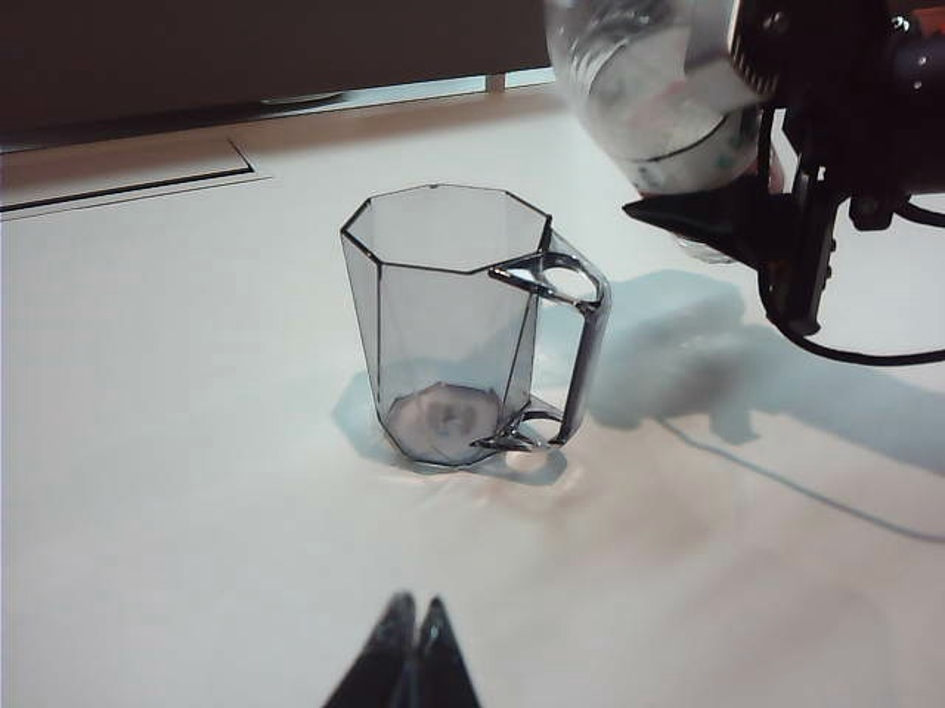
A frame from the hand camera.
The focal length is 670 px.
Is the gripper pointing at the smoky-grey faceted mug tightly enough, meaning within 2.3 centimeters?
A. No
B. Yes
A
How far from the camera would you say the smoky-grey faceted mug is?
A. 46.0 centimeters
B. 25.0 centimeters
B
